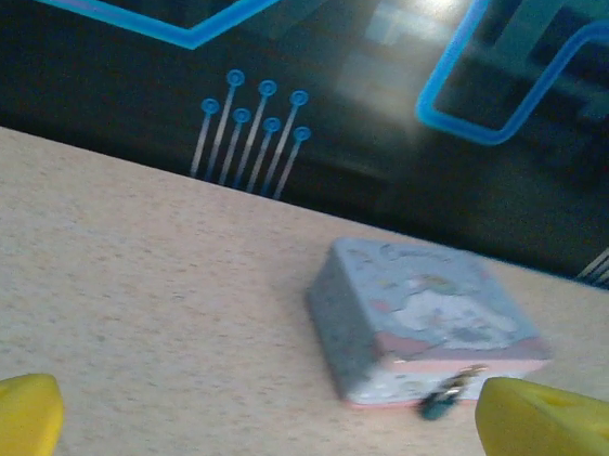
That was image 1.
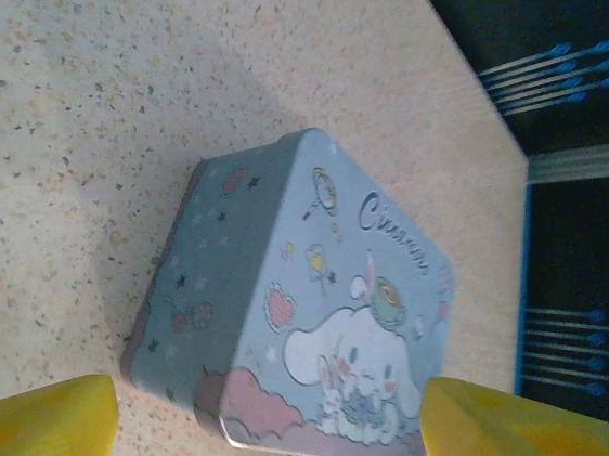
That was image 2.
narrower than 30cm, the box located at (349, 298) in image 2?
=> yes
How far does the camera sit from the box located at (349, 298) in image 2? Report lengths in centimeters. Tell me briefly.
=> The box located at (349, 298) in image 2 is at a depth of 19.3cm.
